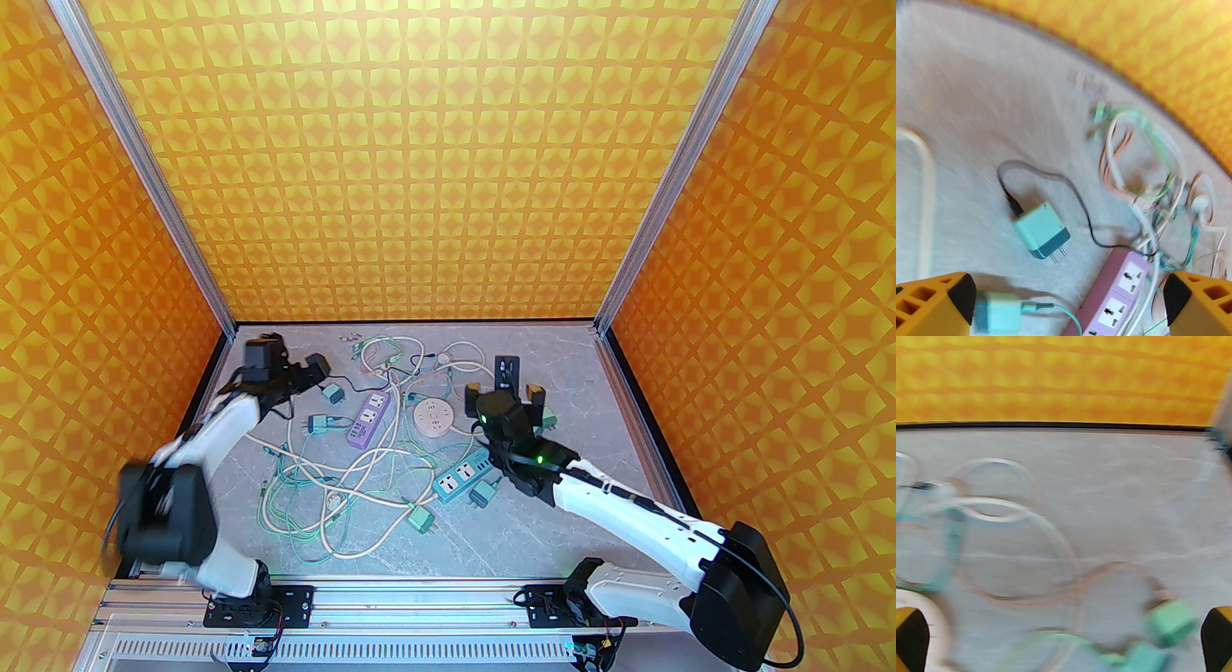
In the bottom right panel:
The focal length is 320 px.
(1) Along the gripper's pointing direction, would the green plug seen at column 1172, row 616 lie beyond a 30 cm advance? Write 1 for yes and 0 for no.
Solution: 0
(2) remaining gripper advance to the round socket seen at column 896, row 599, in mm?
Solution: 119
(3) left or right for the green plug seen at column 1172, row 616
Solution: right
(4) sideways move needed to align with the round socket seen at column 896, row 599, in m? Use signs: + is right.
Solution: -0.16
